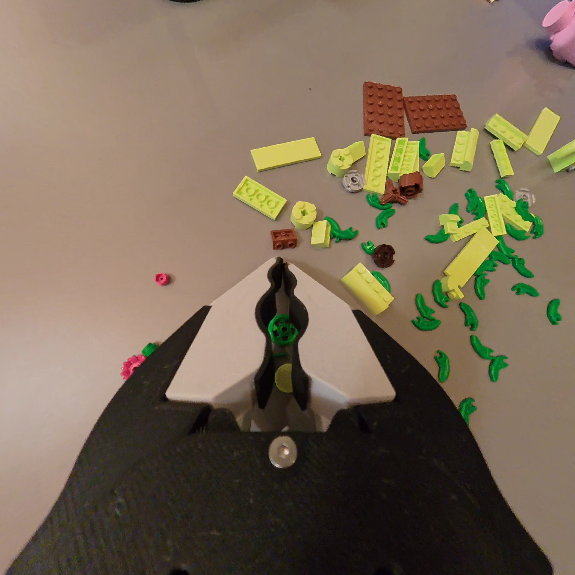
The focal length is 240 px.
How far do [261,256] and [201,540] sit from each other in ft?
0.435

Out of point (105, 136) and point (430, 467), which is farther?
point (105, 136)

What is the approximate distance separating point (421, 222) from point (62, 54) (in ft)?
0.913

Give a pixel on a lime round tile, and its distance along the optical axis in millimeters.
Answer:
(284, 378), 140 millimeters

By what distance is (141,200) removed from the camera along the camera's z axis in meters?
0.154

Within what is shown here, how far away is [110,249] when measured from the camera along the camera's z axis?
145 mm

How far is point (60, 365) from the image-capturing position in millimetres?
130

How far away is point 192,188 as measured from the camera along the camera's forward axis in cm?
16.0

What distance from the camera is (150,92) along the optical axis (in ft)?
0.557

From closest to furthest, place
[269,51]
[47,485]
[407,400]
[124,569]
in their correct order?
[124,569] < [407,400] < [47,485] < [269,51]

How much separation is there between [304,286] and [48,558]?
3.79 inches

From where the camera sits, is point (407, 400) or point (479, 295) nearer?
point (407, 400)

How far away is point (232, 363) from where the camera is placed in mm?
73

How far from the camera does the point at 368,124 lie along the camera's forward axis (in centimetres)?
18.4

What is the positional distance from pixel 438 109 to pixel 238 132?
0.163m

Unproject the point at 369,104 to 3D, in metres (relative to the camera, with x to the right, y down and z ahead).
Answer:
(0.064, -0.142, 0.188)

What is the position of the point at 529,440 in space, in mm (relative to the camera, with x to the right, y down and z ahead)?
(153, 97, 153)

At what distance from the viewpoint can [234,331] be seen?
0.279 feet

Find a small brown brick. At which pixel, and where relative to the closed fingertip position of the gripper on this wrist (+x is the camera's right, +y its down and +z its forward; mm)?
[283, 239], offset (-3, -16, 1)
